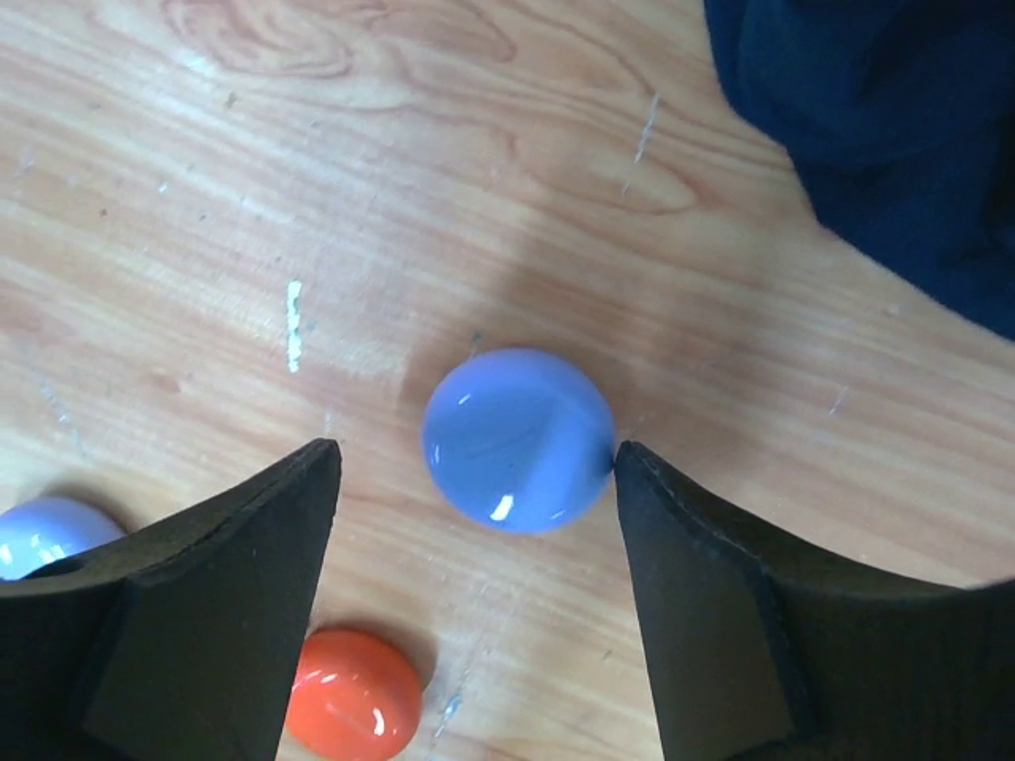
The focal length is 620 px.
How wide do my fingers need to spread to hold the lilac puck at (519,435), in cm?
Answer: 4.8
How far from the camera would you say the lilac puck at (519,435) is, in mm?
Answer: 148
